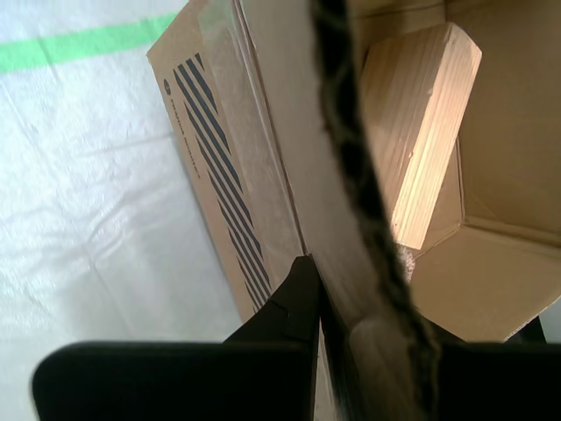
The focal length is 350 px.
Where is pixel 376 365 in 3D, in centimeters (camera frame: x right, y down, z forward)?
(1.5, 2.6, 6.0)

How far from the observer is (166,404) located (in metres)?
0.04

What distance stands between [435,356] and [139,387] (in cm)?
3.3

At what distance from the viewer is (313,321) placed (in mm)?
65

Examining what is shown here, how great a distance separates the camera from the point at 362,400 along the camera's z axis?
6.7 cm

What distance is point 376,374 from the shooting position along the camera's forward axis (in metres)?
0.06

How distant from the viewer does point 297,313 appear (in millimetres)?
66

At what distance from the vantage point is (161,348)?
34mm

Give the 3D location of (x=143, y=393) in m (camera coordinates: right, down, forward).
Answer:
(-0.015, 0.018, 0.034)

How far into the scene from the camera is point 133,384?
34mm

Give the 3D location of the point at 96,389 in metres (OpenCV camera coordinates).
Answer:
(-0.020, 0.018, 0.035)

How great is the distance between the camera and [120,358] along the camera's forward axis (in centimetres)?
3.3

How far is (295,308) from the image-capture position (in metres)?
0.07
